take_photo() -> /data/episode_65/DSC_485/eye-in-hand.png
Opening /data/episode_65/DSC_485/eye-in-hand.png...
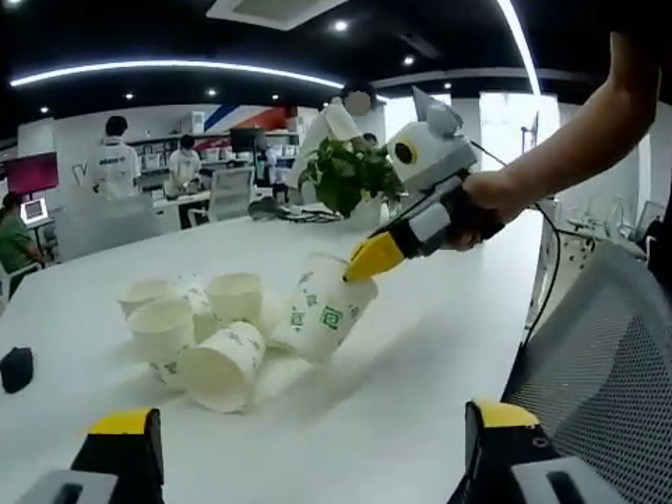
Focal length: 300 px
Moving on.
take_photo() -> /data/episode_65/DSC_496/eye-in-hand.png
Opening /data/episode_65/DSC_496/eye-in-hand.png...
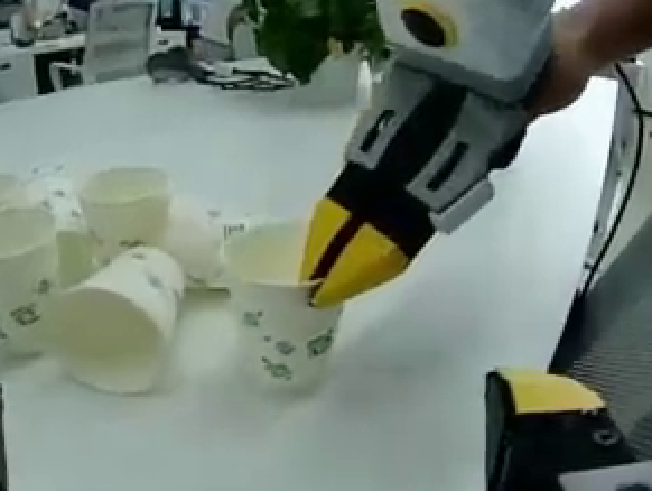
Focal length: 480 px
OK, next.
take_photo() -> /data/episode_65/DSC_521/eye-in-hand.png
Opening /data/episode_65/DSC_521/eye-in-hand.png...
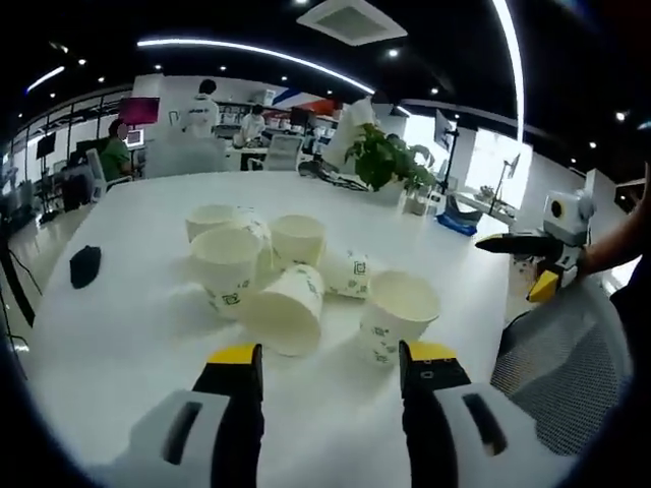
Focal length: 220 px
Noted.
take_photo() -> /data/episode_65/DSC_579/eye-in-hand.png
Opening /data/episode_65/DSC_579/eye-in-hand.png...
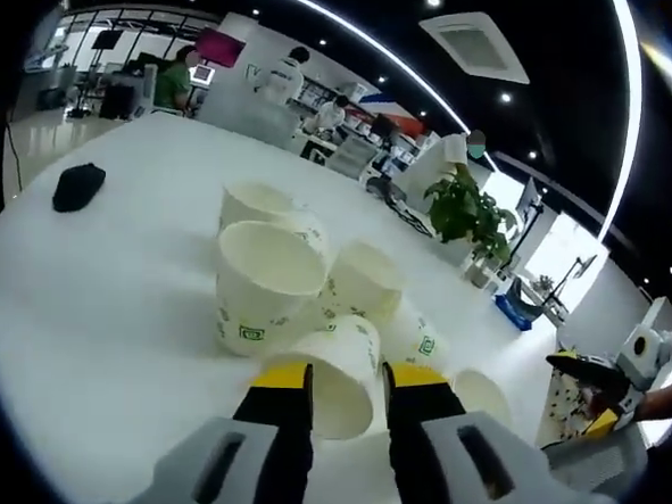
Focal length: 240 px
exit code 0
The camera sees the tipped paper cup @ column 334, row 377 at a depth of 11.5 cm.
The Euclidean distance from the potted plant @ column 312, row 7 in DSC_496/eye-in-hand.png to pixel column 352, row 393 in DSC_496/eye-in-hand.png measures 71.9 cm.
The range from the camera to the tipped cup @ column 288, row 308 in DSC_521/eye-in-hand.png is 17.6 cm.
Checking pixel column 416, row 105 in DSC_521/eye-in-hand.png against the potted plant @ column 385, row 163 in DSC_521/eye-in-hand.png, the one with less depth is the potted plant @ column 385, row 163 in DSC_521/eye-in-hand.png.
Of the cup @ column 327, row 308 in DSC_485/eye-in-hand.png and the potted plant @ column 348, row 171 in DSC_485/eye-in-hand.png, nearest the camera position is the cup.
